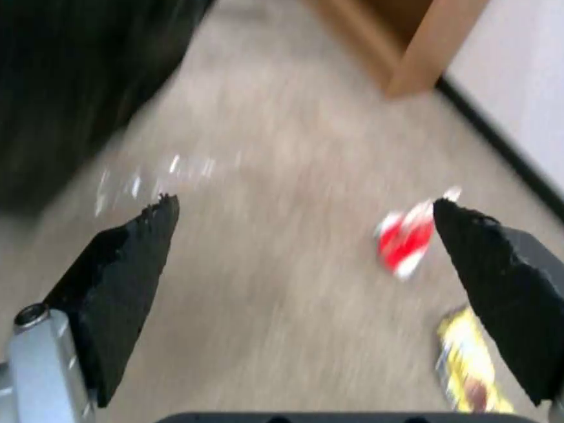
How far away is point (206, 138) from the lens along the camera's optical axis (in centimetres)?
50.9

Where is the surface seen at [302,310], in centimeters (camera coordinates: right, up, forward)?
(2.7, -9.9, 41.8)

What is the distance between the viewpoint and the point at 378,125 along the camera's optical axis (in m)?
0.78

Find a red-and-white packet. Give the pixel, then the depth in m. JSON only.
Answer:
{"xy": [402, 240], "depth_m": 0.514}

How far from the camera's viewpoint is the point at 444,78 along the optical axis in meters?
1.01

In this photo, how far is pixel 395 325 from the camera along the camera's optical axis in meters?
0.47

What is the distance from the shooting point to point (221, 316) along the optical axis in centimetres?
36.7

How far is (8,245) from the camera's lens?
0.31 meters

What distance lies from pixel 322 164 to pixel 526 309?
53.0cm

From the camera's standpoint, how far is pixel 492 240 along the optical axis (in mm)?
93

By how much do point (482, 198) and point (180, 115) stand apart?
745mm

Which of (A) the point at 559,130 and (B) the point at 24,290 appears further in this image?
(A) the point at 559,130

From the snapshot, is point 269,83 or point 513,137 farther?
point 513,137

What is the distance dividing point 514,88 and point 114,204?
103.6 cm

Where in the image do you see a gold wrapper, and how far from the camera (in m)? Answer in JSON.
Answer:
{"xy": [466, 363], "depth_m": 0.443}

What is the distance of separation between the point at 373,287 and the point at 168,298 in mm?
305

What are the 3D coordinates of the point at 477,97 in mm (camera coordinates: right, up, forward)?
(597, 263, 957)

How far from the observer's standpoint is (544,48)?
0.83 meters
